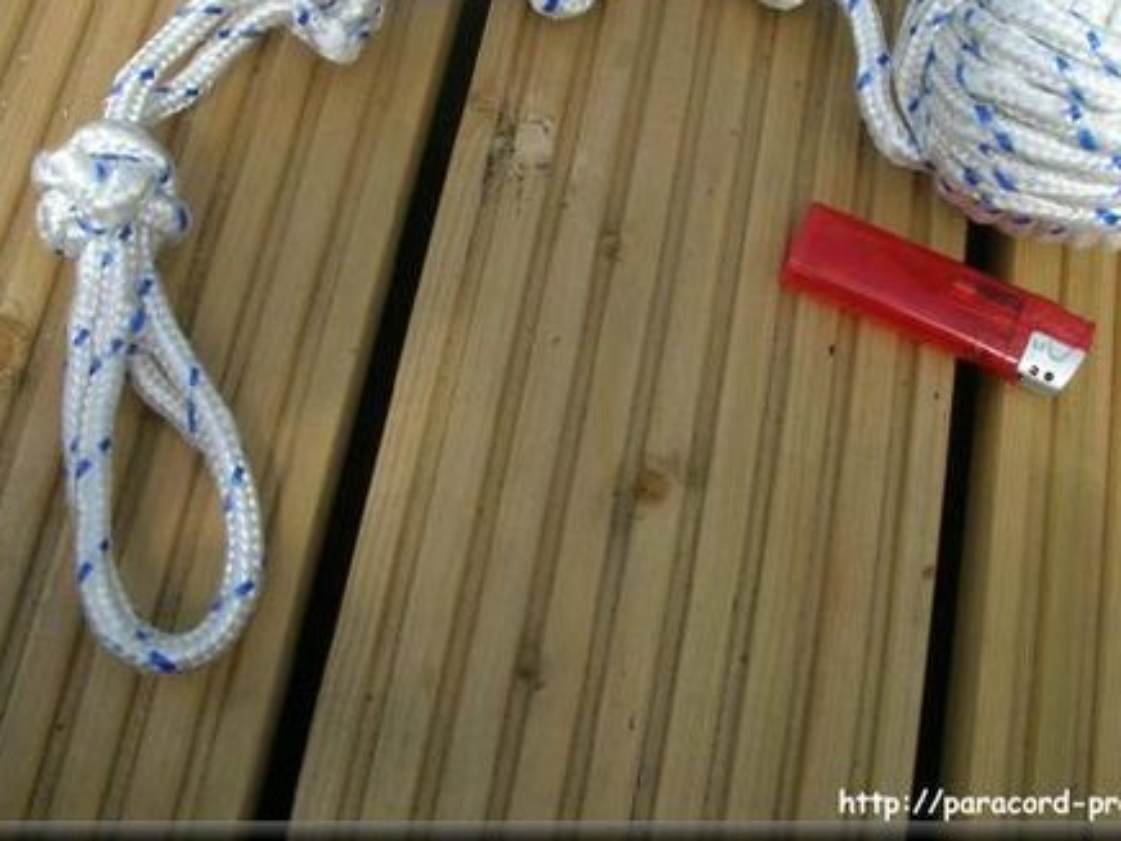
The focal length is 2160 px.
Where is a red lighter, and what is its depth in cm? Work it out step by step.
Location: (937, 299)
Endpoints: (793, 237), (1081, 361)
Size in the image = √((1081 − 793)² + (361 − 237)²) = 314 px
True size ≈ 8.2 cm
Distance = focal length × true size / size in the image = 2160 × 8.2 / 314 = 56.4 cm
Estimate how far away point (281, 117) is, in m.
0.588
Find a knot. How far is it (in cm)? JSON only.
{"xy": [1070, 68], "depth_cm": 52.8}
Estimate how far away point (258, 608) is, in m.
0.536
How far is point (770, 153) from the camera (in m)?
0.591
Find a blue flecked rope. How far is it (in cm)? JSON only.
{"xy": [960, 93], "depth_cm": 54.8}
